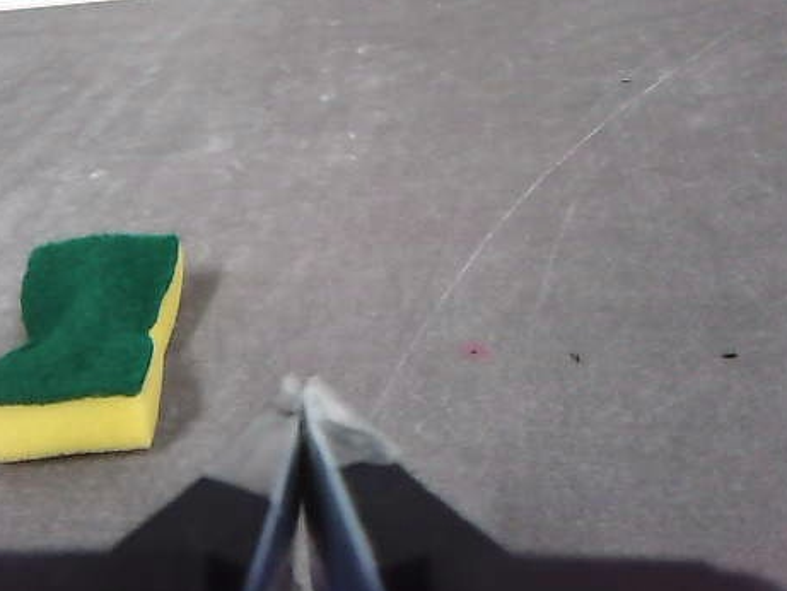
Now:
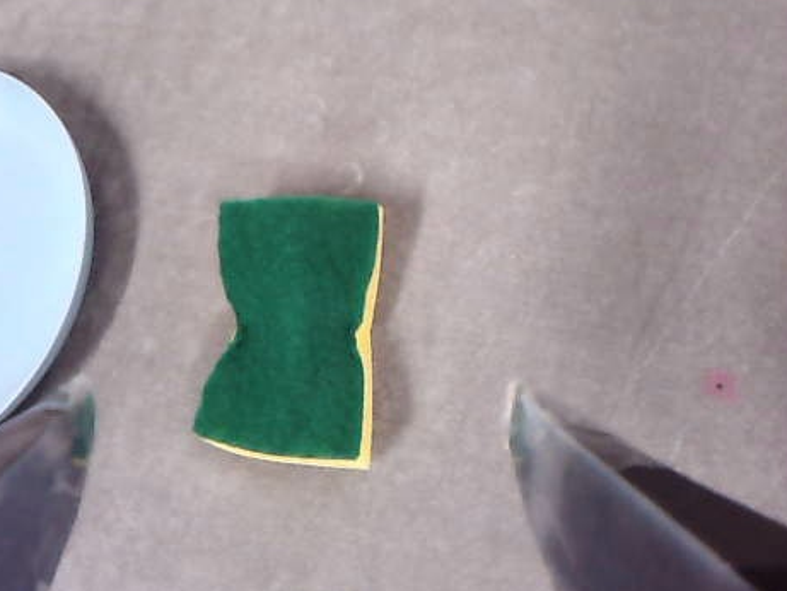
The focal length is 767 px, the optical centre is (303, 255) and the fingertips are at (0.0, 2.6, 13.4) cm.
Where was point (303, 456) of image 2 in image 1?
[78, 397]
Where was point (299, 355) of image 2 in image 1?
[90, 322]
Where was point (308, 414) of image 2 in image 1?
[91, 357]
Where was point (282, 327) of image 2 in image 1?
[76, 315]
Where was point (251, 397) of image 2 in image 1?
[33, 361]
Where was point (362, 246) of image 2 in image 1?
[162, 262]
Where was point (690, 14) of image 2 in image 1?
[415, 171]
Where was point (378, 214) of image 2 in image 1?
[178, 245]
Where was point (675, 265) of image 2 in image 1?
[425, 288]
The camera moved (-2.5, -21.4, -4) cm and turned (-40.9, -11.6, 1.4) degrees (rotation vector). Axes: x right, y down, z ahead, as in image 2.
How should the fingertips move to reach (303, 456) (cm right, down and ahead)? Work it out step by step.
Same point in image 1: (78, 397)
Lens distortion: small
Without the rotation = (78, 397) rotated by (40.9, 11.6, -1.4) degrees = (224, -187)
Shift in y = -187 - 456 = -643 px
Pixels from centre = -187 - 255 = -442 px
Depth = (focal length × move down - pixels from centre × move ahead) / shift = (767 × (-21.4) - (-442) × (-4)) / (-643) = (-16413.8 - 1768) / (-643) = -18181.8 / (-643) = 28.3 cm
Right of the camera = (x - centre x) × depth / focal length = (303 - 303) × 28.3 / 767 = 0.0 cm
Down from the camera = (y - centre y) × depth / focal length = (456 - 255) × 28.3 / 767 = 7.4 cm
Offset = (right, down, depth) - fingertips = (0.0, 7.4, 28.3) - (0.0, 2.6, 13.4) = (0.0, 4.8, 14.9) cm
If I closed now, would that point be between the fingertips? no
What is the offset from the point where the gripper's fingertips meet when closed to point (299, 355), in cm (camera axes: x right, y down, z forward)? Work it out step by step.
Same point in image 1: (90, 322)
Lens distortion: small
Without the rotation = (90, 322) rotated by (40.9, 11.6, -1.4) degrees = (223, -288)
Shift in y = -288 - 355 = -643 px
Pixels from centre = -288 - 255 = -543 px
Depth = (focal length × move down - pixels from centre × move ahead) / shift = (767 × (-21.4) - (-543) × (-4)) / (-643) = (-16413.8 - 2172) / (-643) = -18585.8 / (-643) = 28.9 cm
Right of the camera = (x - centre x) × depth / focal length = (299 - 303) × 28.9 / 767 = -0.2 cm
Down from the camera = (y - centre y) × depth / focal length = (355 - 255) × 28.9 / 767 = 3.8 cm
Offset = (right, down, depth) - fingertips = (-0.2, 3.8, 28.9) - (0.0, 2.6, 13.4) = (-0.2, 1.2, 15.5) cm
If I closed now, would that point be between the fingertips? no
